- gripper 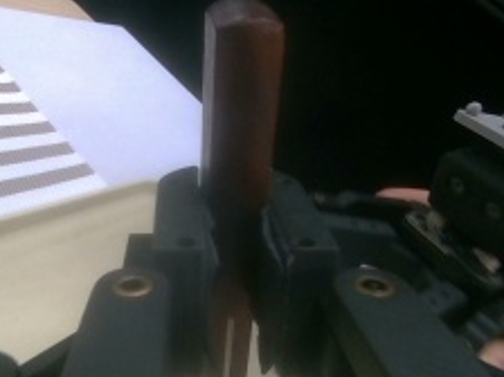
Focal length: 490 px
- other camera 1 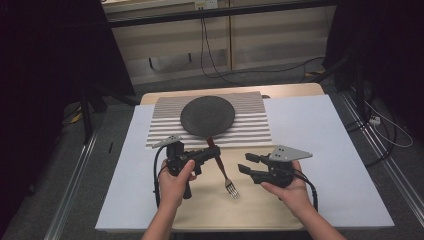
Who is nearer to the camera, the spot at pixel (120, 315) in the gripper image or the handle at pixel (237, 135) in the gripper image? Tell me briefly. The spot at pixel (120, 315) in the gripper image, I think.
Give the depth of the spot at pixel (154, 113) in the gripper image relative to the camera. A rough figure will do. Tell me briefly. The camera is 0.48 m from the spot at pixel (154, 113) in the gripper image.
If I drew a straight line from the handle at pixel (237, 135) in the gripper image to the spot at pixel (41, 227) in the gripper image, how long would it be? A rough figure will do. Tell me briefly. It's about 0.21 m.
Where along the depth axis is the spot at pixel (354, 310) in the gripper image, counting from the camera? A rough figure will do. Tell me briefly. The camera is 0.07 m from the spot at pixel (354, 310) in the gripper image.
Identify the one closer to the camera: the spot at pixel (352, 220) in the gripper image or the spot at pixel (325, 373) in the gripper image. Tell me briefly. Going with the spot at pixel (325, 373) in the gripper image.
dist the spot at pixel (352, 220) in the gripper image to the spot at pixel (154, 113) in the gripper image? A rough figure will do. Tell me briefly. Close to 0.30 m.
